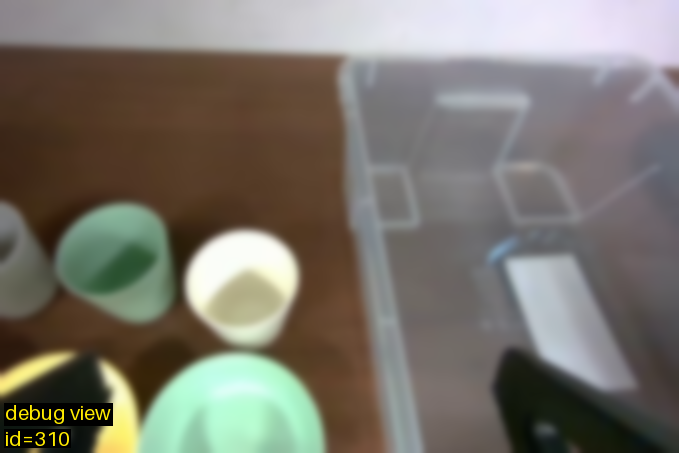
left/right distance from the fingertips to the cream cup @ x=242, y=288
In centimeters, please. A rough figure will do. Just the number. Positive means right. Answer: -6
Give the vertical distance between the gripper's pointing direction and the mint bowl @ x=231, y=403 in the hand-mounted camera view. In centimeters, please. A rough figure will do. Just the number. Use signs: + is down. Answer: 19
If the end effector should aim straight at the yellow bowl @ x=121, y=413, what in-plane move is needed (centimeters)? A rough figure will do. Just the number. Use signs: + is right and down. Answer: (-13, 18)
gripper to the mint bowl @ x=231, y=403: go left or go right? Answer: left
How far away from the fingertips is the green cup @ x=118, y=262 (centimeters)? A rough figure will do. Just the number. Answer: 31
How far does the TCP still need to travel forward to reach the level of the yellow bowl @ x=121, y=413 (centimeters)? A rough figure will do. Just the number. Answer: 13
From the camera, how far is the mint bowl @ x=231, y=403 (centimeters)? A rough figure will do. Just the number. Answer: 32
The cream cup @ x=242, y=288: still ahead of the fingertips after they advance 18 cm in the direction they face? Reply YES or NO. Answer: YES.
